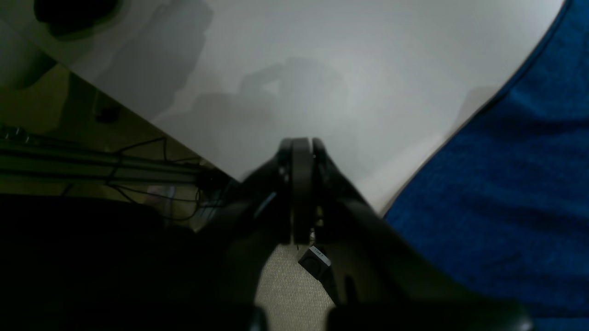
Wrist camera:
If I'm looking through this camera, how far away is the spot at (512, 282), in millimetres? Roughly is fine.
161 millimeters
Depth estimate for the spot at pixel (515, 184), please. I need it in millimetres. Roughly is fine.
167 millimeters
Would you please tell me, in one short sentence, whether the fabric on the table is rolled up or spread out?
The fabric is lying spread out on the table.
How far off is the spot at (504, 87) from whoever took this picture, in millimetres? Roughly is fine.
175 millimeters
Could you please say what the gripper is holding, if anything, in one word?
Nothing
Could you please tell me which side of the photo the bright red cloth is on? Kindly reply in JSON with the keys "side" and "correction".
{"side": "right", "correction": "The cloth is blue, not red."}
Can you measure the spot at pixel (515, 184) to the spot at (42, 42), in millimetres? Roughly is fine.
470 millimeters
